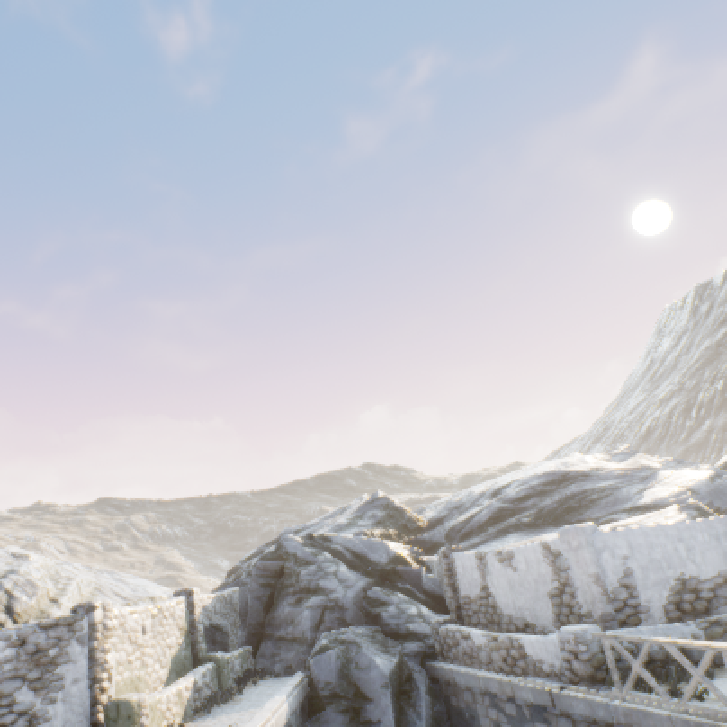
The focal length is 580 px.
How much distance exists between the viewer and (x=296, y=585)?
2093 centimetres

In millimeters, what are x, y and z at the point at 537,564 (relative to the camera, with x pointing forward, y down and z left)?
(14974, 5198, -4274)

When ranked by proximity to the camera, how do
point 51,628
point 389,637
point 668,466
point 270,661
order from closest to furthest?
point 51,628, point 389,637, point 270,661, point 668,466

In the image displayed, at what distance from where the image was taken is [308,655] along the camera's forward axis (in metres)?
18.4

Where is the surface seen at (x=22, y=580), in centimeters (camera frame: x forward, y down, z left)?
(1939, 802, 1244)

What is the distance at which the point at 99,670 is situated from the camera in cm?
1197

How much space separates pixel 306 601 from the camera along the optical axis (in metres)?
19.9

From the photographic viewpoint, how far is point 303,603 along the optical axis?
20.1m

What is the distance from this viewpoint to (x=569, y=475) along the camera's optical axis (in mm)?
30166

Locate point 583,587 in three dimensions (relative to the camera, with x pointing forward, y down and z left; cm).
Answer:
(1355, 520, -490)

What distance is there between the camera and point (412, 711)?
16521mm

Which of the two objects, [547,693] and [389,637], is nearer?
[547,693]

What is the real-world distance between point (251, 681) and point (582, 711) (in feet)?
37.2

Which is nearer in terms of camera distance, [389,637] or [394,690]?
[394,690]

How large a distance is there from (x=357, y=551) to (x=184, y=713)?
9127mm

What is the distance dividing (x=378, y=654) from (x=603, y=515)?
13.3m

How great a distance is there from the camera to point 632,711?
10733mm

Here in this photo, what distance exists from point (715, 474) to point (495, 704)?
1767cm

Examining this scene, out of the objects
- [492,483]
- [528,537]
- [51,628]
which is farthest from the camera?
[492,483]

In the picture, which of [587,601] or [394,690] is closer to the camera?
[587,601]

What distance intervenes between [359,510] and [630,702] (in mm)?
19049

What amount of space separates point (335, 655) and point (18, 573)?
39.7ft

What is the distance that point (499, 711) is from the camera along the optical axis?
14.6m
